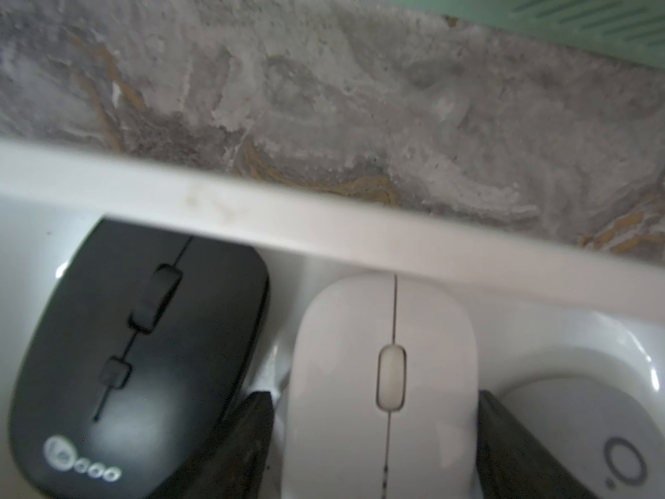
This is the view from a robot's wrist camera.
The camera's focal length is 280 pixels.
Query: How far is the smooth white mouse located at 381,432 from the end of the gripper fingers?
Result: approximately 2.1cm
